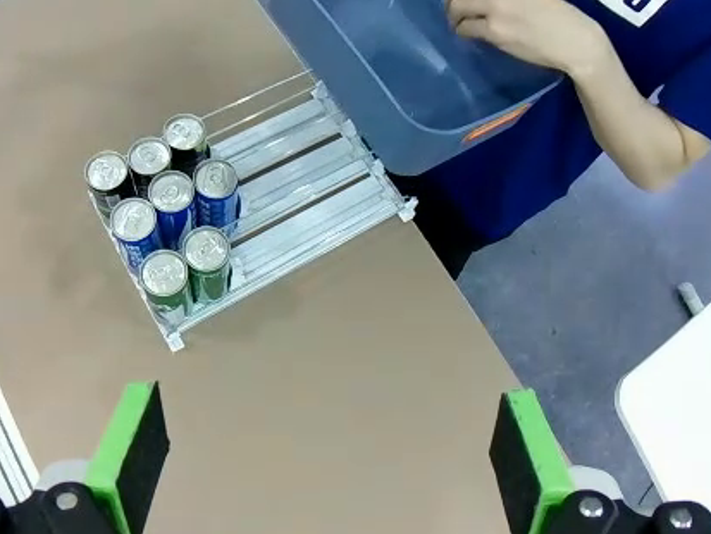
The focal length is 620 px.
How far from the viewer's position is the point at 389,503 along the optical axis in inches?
28.64

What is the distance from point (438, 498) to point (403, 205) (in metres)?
0.397

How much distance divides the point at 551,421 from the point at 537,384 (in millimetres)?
118

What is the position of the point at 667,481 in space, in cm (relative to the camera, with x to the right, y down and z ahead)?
(47.1, 32.7, 81.7)

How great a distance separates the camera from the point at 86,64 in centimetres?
85.6

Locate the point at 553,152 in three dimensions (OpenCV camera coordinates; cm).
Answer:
(25.6, -14.4, 76.2)

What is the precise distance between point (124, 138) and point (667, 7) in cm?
71.5

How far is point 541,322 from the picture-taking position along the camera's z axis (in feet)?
6.075

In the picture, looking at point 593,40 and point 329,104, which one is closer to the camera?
point 593,40

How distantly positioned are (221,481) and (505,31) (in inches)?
23.25

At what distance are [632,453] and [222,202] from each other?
1.612m

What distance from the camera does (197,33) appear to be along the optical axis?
91.1 centimetres

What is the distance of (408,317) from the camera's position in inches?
32.04

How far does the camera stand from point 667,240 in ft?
6.716

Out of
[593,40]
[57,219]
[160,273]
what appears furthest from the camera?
[57,219]

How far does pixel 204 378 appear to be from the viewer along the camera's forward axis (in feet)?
2.426

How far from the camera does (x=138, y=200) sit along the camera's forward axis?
0.649 m

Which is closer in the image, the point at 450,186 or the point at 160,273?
the point at 160,273

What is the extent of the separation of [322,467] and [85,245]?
0.419 metres

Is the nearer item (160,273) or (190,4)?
(160,273)

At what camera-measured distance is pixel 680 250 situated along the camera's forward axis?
204.0cm

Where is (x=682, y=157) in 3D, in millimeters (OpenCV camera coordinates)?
(371, -118, 627)

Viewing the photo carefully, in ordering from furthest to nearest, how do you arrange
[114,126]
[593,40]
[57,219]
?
[114,126] → [57,219] → [593,40]
